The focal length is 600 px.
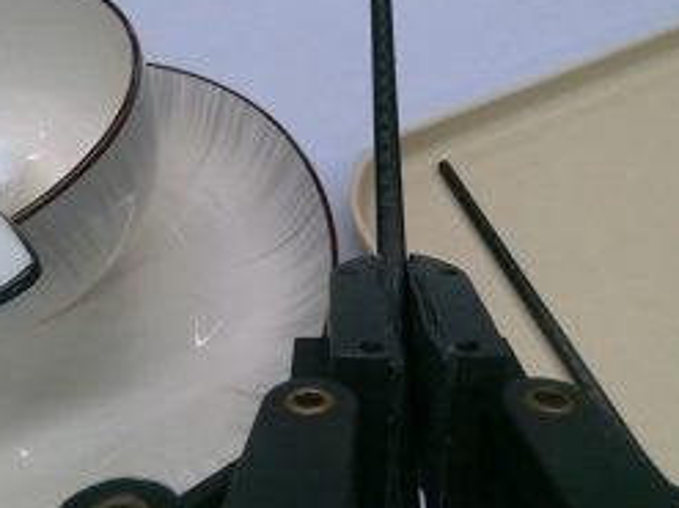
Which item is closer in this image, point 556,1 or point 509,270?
point 509,270

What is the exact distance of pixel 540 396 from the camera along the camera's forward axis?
2.72 inches

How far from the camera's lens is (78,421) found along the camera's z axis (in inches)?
6.52

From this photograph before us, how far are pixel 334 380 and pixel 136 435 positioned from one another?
11.2 centimetres

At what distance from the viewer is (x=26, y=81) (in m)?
0.187

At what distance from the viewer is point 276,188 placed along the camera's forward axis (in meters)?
0.196

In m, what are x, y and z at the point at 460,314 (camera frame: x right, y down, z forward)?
(0.016, 0.008, 0.079)

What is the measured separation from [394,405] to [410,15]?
0.245 meters

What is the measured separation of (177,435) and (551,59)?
0.215 metres

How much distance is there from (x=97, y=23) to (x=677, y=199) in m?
0.201

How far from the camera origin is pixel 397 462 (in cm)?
7.5

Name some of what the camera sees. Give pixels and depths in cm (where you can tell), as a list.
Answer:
- thin black chopstick [380, 108]
- white plate [202, 314]: 18.5 cm

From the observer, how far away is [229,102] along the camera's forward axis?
0.206 m

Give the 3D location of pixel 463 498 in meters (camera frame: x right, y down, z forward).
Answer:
(0.016, 0.031, 0.074)

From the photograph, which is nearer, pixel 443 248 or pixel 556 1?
pixel 443 248

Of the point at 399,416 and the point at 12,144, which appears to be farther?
the point at 12,144

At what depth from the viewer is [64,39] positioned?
0.179 meters

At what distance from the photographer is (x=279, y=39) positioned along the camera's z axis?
27.1 cm
